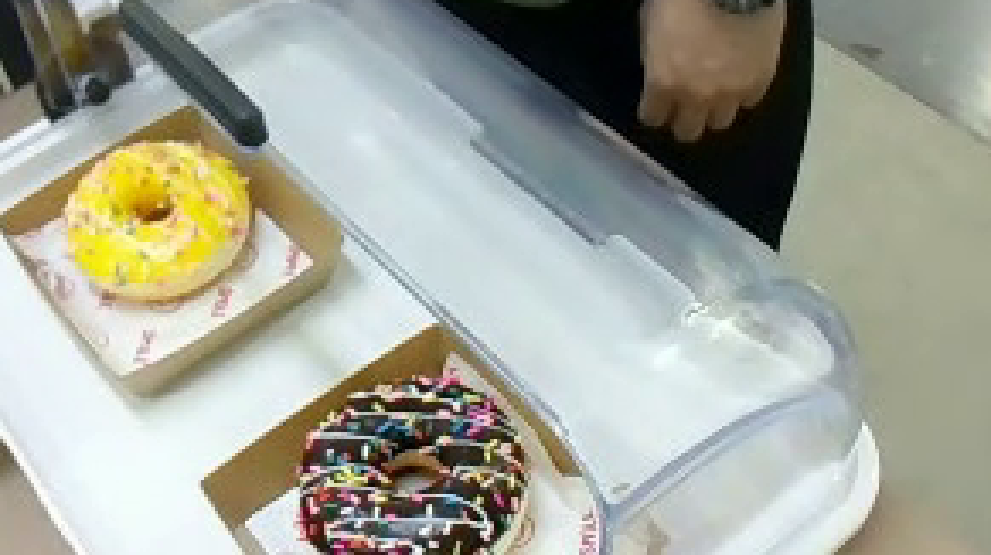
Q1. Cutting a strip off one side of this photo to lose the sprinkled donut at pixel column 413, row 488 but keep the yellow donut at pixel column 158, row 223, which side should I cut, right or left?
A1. right

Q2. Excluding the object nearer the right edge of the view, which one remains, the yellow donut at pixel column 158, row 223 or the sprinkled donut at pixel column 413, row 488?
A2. the yellow donut

